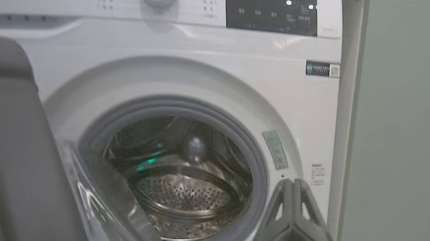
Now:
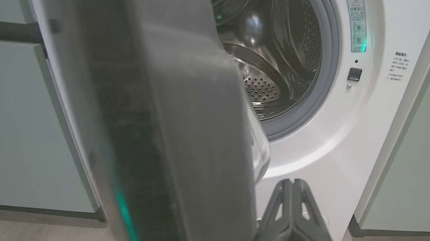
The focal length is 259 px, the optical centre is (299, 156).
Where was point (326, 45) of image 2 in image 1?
[253, 169]
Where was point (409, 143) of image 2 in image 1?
[348, 232]
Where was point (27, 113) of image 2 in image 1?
out of view
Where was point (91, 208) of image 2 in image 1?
out of view
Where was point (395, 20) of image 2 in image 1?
[304, 142]
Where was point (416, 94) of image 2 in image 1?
[340, 190]
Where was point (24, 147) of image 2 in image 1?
out of view
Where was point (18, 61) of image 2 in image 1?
out of view
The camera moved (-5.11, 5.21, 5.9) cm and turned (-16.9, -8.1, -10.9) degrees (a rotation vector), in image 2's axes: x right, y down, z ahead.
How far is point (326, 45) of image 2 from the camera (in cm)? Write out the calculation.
Match in image 1: (253, 169)
Lens distortion: small
Corrected for the turn = (253, 169) rotated by (16.9, 8.1, 10.9) degrees = (295, 86)
Disparity in y = 86 - 45 = 41 px
Pixels from centre = 86 - 156 = -70 px
Depth = (focal length · move down - pixels from centre · move ahead) / disparity = (259 · 5.21 - (-70) · 5.9) / 41 = (1349.39 - (-413)) / 41 = 1762.39 / 41 = 43.0 cm
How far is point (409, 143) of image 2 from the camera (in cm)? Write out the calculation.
Match in image 1: (348, 232)
Lens distortion: small
Corrected for the turn = (348, 232) rotated by (16.9, 8.1, 10.9) degrees = (376, 166)
Disparity in x = 376 - 409 = -33 px
Pixels from centre = 376 - 299 = 77 px
Depth = (focal length · move right - pixels from centre · move ahead) / disparity = (259 · (-5.11) - 77 · 5.9) / (-33) = (-1323.49 - 454.3) / (-33) = -1777.79 / (-33) = 53.9 cm
